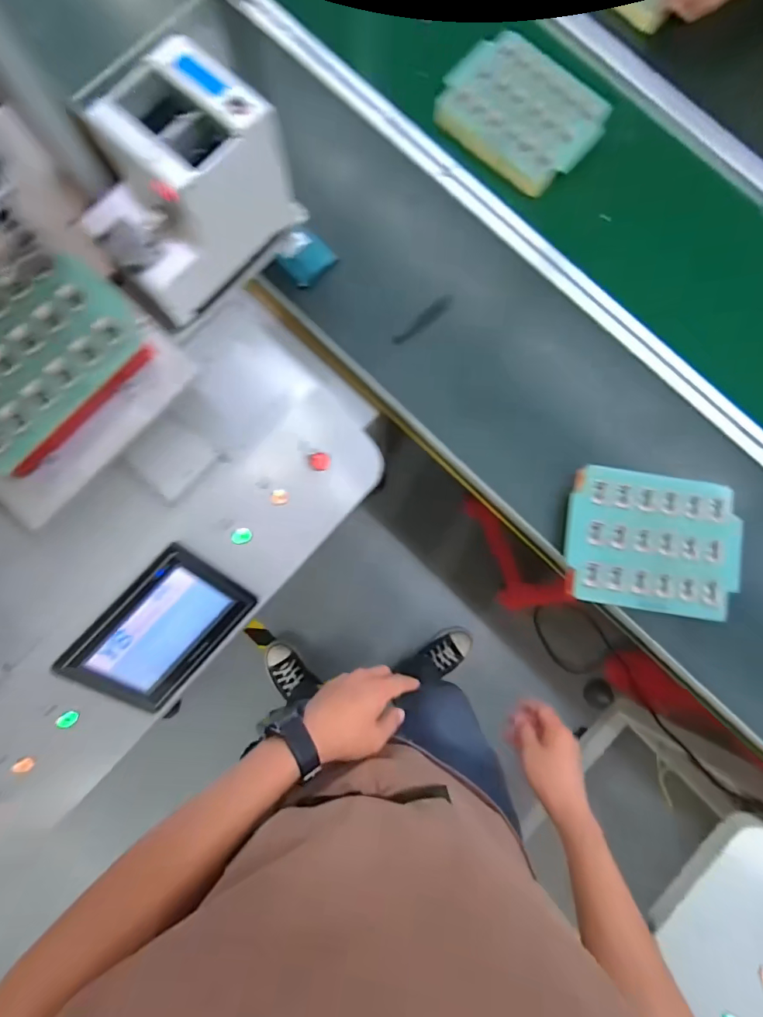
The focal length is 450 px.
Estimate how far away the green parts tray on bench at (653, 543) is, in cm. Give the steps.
Edges: (564, 530), (741, 557)
Real size ≈ 23.6 cm
Size in pixels = √((741 − 564)² + (557 − 530)²) = 179 px
Depth = focal length × real size / size in pixels = 450 × 23.6 / 179 = 59.3 cm
